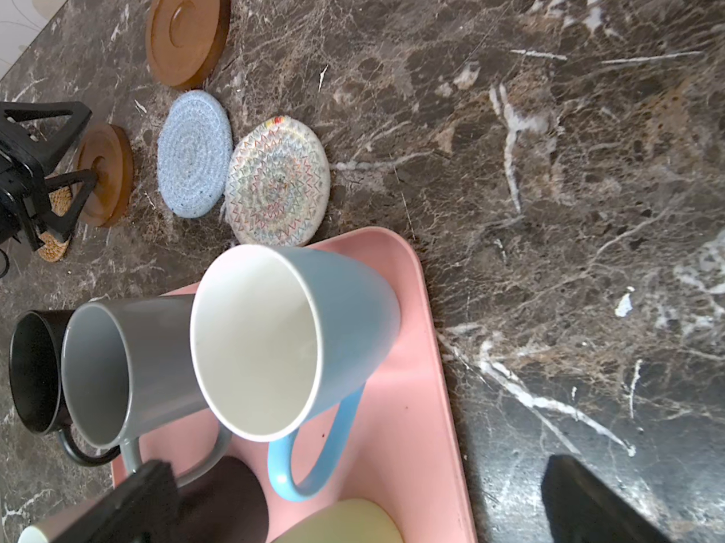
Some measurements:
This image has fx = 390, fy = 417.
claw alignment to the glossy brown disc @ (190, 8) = left: 15.1 centimetres and up: 12.1 centimetres
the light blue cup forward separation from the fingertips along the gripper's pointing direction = 13.3 centimetres
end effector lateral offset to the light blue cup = left: 3.8 centimetres
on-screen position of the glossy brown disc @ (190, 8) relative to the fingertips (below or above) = above
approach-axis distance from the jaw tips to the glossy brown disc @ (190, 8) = 35.5 centimetres
